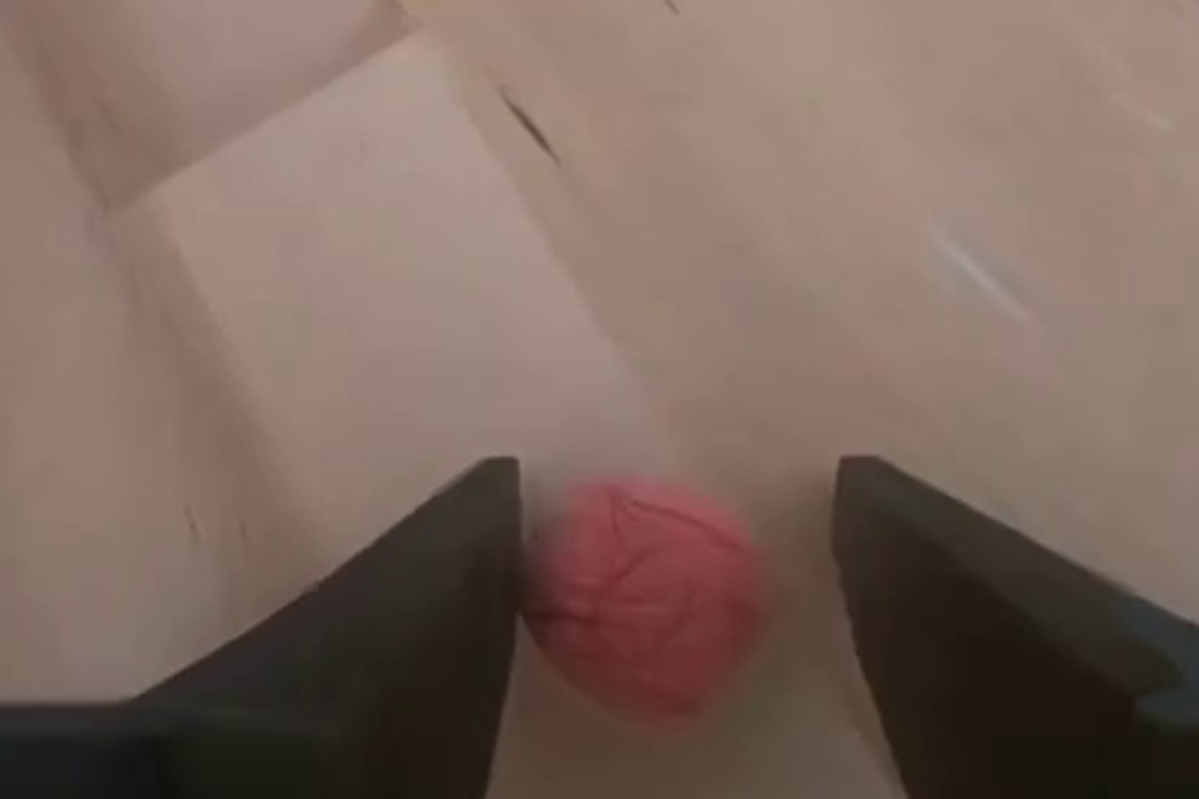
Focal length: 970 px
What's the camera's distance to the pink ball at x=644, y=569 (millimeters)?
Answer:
101 mm
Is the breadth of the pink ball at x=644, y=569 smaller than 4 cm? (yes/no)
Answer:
Yes
